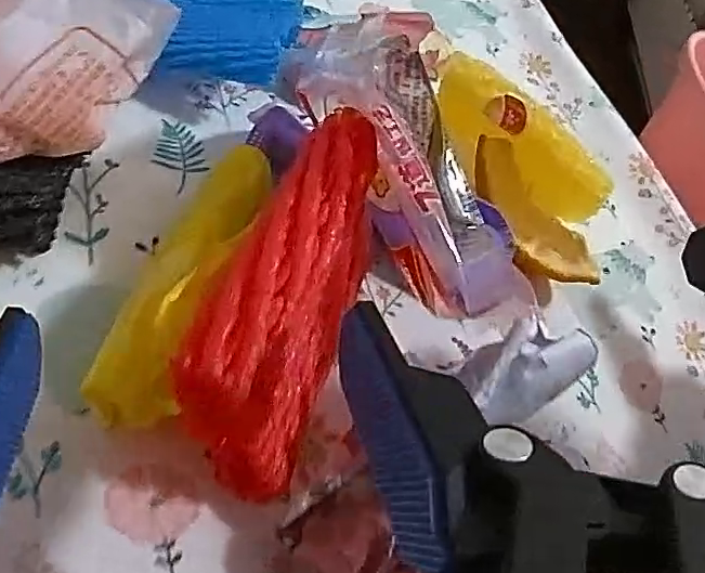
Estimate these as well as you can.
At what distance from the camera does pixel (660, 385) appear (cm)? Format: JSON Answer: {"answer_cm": 24.2}
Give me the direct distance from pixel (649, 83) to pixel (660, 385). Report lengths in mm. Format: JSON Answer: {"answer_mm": 1204}
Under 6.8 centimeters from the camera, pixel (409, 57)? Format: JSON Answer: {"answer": false}
